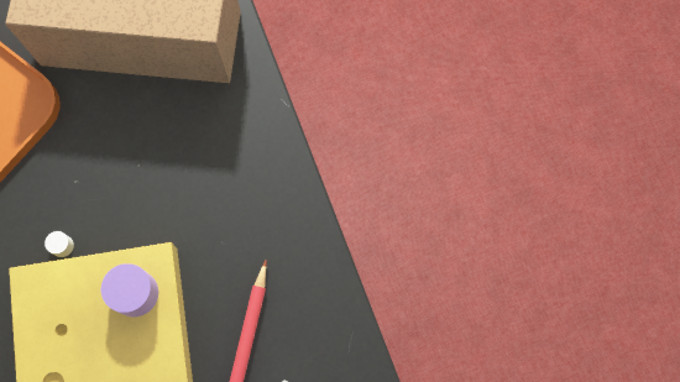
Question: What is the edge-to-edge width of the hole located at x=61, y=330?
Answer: 0.9 centimeters

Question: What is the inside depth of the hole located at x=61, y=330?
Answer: 0.5 centimeters

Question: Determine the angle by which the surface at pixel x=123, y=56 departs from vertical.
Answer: 0°

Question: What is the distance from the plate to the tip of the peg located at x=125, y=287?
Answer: 2.3 centimeters

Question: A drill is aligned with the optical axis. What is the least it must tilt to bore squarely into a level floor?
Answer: 18°

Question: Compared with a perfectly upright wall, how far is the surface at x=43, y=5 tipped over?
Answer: 90°

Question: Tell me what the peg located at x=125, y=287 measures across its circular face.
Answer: 3.5 centimeters

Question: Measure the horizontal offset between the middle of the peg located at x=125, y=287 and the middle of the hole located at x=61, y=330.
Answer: 6.0 centimeters

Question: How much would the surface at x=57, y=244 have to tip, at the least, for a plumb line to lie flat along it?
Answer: 89°

